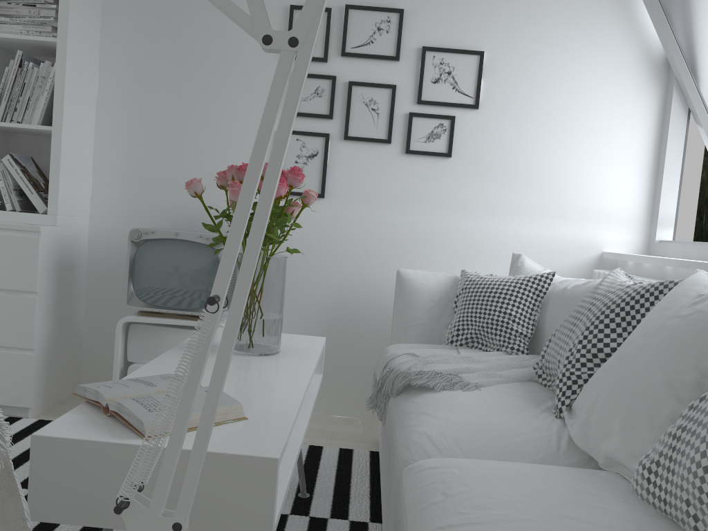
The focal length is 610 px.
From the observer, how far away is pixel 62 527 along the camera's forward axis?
1765 mm

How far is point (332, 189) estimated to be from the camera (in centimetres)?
294

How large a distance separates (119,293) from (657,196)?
2.61 metres

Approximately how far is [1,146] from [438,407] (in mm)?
2427

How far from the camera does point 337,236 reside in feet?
9.69

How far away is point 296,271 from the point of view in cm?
297

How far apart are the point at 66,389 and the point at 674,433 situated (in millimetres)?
2648

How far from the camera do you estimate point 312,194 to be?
200 cm

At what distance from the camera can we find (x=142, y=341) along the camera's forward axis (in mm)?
2636

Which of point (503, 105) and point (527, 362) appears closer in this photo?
point (527, 362)

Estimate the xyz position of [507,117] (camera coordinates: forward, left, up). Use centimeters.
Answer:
(290, -72, 70)

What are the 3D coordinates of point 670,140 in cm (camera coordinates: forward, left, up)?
(282, -146, 57)

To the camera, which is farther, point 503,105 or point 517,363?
point 503,105

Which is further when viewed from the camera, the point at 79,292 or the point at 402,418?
the point at 79,292

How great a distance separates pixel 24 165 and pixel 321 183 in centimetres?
132

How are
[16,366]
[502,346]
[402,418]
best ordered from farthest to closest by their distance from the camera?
[16,366], [502,346], [402,418]

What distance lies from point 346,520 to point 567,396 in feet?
2.62

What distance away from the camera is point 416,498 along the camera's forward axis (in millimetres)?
1266

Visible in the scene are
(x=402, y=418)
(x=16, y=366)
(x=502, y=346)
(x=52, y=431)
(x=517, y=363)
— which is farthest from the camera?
(x=16, y=366)

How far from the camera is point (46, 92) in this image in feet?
8.82

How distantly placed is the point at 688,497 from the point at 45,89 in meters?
2.79

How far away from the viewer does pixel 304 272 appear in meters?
2.97

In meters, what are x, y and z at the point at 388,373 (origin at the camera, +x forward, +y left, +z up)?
(2.16, -0.12, -0.38)
